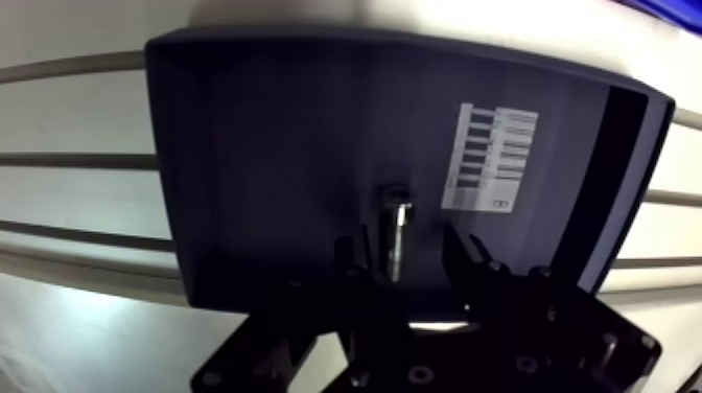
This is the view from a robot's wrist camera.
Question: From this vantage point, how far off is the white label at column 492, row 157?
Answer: 16.4 cm

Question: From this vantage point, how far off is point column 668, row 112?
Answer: 12.4 cm

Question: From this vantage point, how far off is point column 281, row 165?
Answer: 17.0 cm

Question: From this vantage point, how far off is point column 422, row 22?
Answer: 14.2 cm

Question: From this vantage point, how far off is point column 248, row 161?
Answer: 16.9 cm

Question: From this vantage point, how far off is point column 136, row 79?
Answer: 15.6 cm

